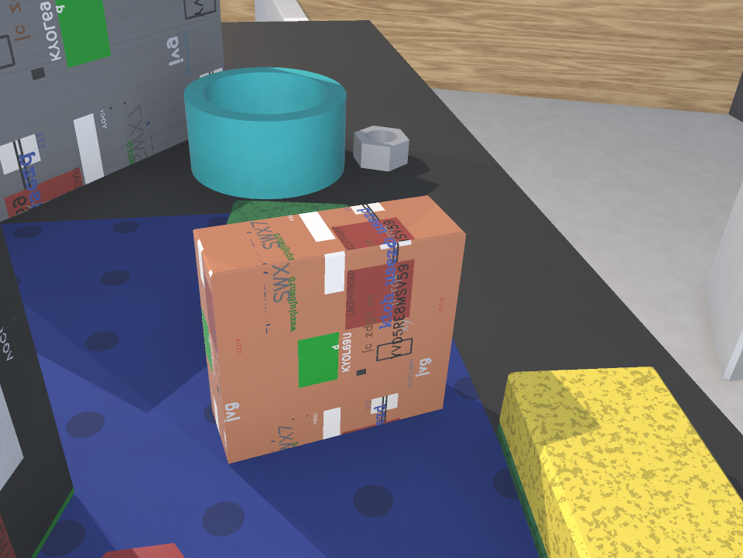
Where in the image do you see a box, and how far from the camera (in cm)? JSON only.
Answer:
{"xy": [326, 321], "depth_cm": 23.2}

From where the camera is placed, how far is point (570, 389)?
0.245 meters

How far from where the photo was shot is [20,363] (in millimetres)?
197

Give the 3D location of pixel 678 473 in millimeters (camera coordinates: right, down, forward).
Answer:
(93, 59, 216)

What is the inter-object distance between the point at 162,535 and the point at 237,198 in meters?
0.234

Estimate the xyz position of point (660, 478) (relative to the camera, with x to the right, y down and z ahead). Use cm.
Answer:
(8.7, 6.0, 21.4)

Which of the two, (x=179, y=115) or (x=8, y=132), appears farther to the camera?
(x=179, y=115)

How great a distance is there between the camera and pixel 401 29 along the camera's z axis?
284.6 centimetres

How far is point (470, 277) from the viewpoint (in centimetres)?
36.0

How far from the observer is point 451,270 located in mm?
241

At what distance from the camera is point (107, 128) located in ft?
1.391

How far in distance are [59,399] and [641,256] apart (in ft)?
5.972

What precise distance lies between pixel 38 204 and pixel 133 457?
0.208 metres

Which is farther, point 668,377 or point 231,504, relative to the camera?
point 668,377

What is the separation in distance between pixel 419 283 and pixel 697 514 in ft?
0.351

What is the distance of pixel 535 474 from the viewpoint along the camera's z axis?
0.226 meters

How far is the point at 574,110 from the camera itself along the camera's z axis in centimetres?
281.1

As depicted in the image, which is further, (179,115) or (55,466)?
(179,115)
